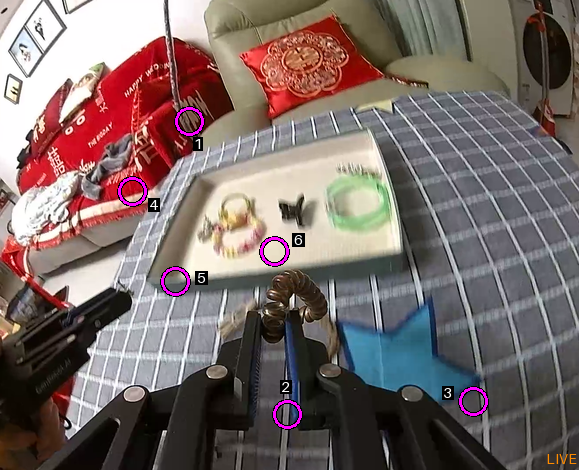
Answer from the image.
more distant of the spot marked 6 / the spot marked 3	The spot marked 6.
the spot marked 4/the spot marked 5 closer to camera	The spot marked 5.
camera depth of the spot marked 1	1035 millimetres.
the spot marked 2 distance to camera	181 millimetres.
